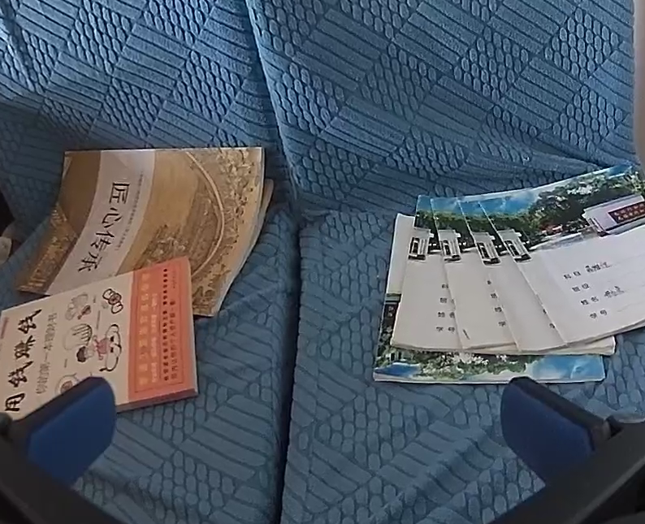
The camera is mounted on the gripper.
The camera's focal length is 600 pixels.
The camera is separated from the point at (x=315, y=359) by 463 mm.
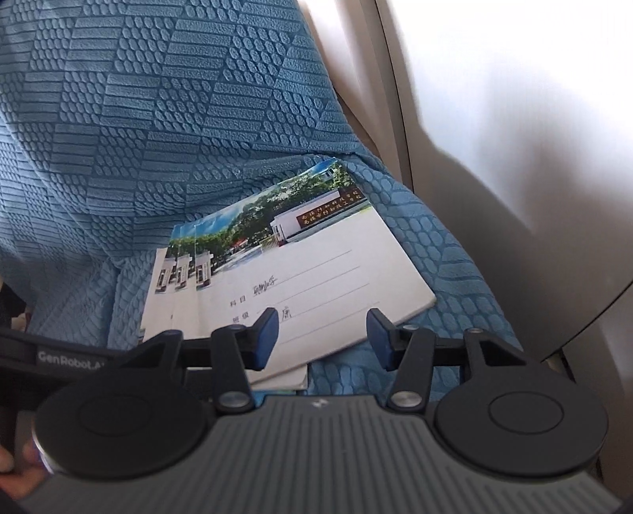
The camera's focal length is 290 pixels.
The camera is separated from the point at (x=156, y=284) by 271 mm.
